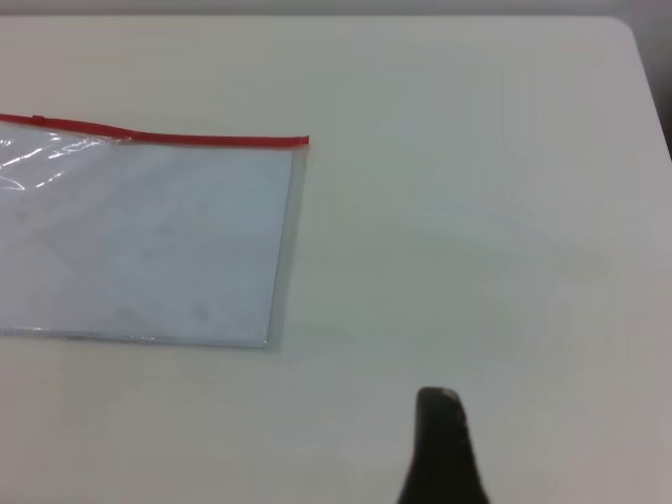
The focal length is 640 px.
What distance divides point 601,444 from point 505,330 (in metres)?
0.11

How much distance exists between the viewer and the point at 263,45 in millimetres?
738

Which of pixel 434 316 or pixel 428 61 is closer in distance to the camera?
pixel 434 316

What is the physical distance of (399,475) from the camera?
0.48 metres

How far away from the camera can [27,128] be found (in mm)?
680

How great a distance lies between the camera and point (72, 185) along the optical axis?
636 mm

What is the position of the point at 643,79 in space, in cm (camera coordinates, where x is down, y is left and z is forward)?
(-18.9, -33.1, 68.3)

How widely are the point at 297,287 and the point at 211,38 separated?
355mm

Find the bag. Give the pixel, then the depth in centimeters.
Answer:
(147, 240), 59.7 centimeters

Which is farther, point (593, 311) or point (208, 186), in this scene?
point (208, 186)

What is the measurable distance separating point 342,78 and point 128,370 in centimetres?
38.4

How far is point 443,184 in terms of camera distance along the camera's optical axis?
61.9 centimetres

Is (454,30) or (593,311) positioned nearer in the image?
(593,311)

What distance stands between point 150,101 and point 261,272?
0.26 m

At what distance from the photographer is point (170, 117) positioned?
68.2cm

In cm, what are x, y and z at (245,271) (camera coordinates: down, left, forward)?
(1.3, 7.7, 57.5)

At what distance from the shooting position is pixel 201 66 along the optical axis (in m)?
0.72

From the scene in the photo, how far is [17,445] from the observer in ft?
1.65
